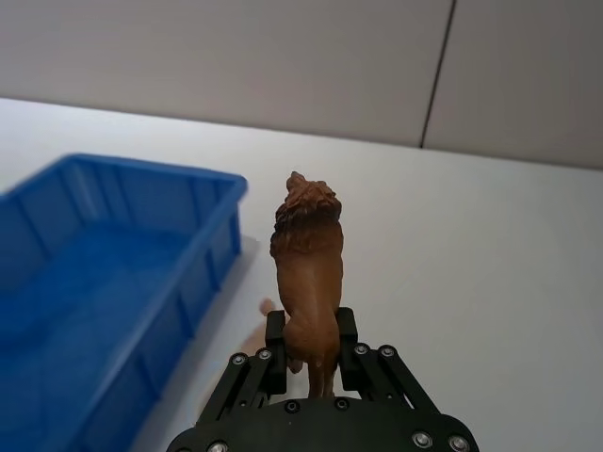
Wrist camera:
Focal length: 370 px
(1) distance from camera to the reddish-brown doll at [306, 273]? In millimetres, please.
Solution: 159
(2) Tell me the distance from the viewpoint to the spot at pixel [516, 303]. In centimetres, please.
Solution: 31
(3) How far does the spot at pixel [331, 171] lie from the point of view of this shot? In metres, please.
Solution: 0.47
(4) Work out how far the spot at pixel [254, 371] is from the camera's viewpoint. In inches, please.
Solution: 5
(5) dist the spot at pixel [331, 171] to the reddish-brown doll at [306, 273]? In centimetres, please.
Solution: 33
